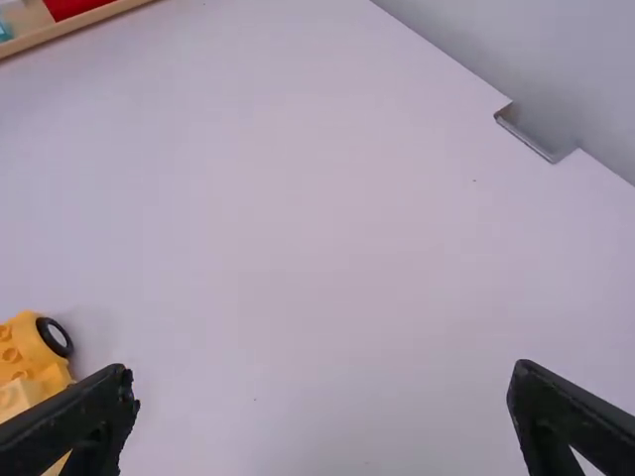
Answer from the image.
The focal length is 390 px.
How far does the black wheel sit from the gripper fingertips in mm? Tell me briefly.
Around 207 mm to the black wheel.
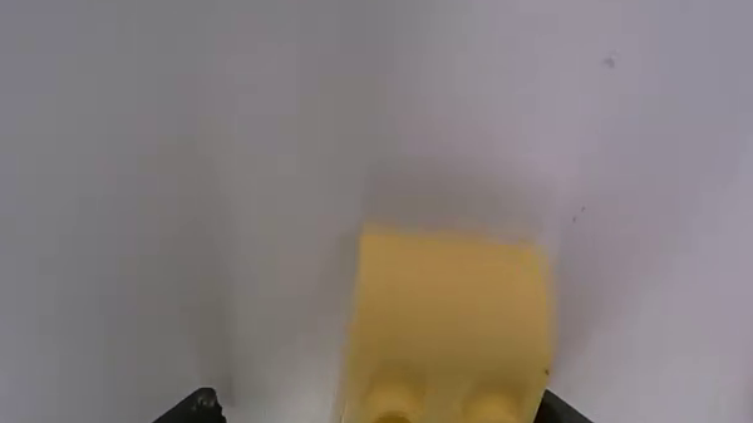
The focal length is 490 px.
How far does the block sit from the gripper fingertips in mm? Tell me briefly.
Around 33 mm to the block.
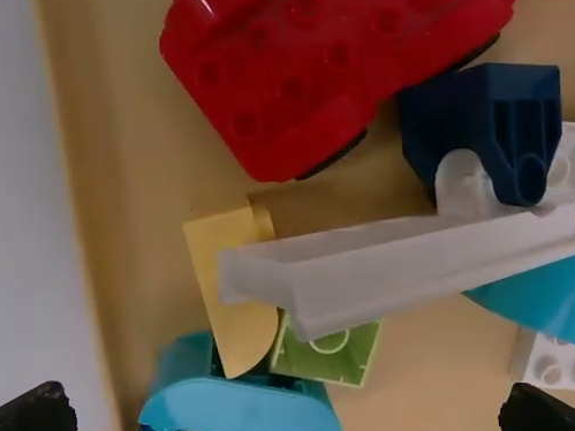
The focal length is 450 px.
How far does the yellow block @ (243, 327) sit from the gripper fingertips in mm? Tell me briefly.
Around 38 mm to the yellow block @ (243, 327).
